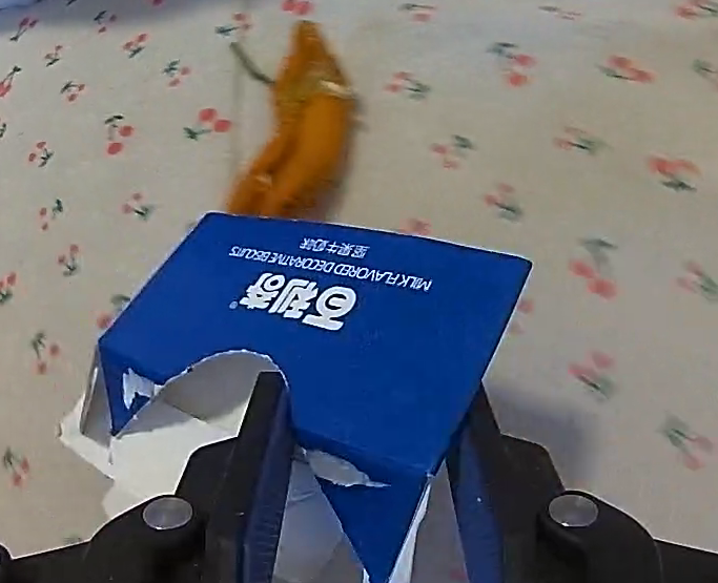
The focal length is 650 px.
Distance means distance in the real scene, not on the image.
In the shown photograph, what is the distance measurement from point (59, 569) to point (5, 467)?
138 millimetres

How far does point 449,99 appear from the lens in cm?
21.1

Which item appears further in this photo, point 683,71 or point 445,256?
point 683,71

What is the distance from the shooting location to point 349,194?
0.20m

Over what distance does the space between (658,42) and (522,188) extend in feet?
0.27

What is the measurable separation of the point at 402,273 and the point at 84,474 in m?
0.12

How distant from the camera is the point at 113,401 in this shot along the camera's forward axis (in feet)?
0.45

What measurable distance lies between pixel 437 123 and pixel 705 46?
10.6 centimetres

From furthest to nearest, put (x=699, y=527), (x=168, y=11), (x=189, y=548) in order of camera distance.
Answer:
(x=168, y=11)
(x=699, y=527)
(x=189, y=548)

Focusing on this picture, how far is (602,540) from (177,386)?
8.5cm

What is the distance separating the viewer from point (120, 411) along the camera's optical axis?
0.444 feet

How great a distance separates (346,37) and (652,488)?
18.4cm

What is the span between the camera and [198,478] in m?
0.09

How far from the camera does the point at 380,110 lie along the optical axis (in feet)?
0.70

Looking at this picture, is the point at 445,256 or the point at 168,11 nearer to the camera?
the point at 445,256

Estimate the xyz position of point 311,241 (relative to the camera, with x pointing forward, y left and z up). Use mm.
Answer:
(143, 10, 11)

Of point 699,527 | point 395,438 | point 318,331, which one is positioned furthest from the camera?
point 699,527

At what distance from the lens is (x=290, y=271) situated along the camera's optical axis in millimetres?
137

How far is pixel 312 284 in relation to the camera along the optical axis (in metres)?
0.13

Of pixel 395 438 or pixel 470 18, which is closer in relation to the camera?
pixel 395 438

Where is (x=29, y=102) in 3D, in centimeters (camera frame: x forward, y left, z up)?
(25.3, 14.7, 8.1)

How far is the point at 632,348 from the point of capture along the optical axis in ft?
0.56

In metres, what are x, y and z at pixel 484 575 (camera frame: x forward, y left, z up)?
(0.081, -0.016, -0.039)
